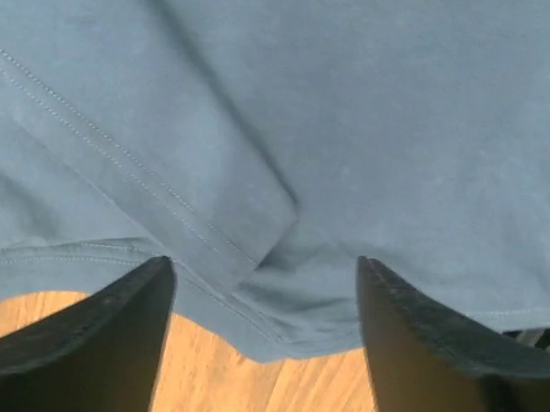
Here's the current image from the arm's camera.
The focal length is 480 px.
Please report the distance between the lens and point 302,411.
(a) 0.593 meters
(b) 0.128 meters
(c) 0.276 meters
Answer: (c)
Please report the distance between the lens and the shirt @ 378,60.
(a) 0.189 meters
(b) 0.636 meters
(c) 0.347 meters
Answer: (a)
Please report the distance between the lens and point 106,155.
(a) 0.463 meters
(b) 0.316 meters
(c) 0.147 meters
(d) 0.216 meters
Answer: (d)
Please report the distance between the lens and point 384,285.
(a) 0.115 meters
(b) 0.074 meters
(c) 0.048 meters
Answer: (a)
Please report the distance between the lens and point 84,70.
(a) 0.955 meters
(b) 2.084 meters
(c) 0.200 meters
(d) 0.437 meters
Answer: (c)
